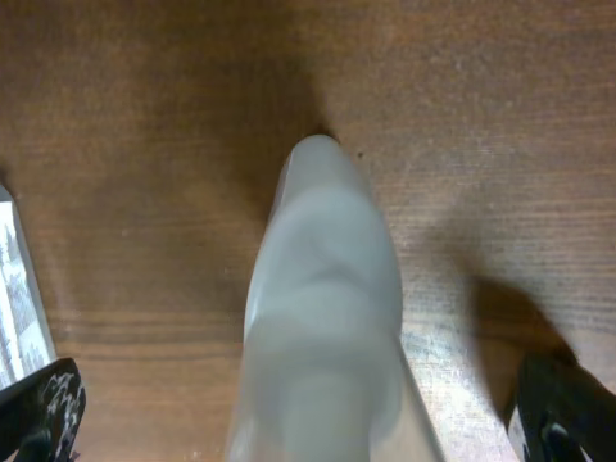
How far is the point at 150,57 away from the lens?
15.5 centimetres

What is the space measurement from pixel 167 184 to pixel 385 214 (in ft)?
0.30

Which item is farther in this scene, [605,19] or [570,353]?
[570,353]

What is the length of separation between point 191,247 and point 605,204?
0.17 metres

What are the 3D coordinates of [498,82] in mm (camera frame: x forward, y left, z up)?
(159, -71, 55)

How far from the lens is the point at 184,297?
190 mm

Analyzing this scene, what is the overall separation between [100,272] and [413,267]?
14.1 centimetres

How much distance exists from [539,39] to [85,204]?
191 mm

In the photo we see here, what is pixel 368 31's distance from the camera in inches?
6.03

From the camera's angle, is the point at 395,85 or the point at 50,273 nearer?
the point at 395,85

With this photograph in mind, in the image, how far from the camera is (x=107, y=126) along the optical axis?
0.16m

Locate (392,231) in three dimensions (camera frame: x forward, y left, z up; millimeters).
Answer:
(179, -35, 0)

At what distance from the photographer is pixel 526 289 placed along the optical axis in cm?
18.9

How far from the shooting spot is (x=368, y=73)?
0.519ft

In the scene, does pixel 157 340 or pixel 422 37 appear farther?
pixel 157 340

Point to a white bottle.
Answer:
(325,295)

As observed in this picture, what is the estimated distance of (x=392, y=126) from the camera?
6.48 inches

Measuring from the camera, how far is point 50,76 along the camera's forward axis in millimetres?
157
